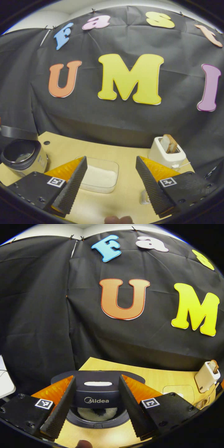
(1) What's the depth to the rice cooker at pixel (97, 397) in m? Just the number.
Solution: 0.113
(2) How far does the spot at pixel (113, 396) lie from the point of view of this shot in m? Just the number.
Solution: 0.117
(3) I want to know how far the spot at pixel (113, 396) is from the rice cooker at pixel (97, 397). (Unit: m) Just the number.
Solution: 0.024
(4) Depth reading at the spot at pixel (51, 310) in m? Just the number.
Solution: 0.574
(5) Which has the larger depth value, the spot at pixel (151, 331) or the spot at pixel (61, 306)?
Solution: spot at pixel (61, 306)
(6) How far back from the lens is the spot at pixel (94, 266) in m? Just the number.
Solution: 0.535
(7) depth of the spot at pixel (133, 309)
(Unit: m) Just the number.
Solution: 0.527
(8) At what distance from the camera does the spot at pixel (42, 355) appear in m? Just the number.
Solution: 0.613
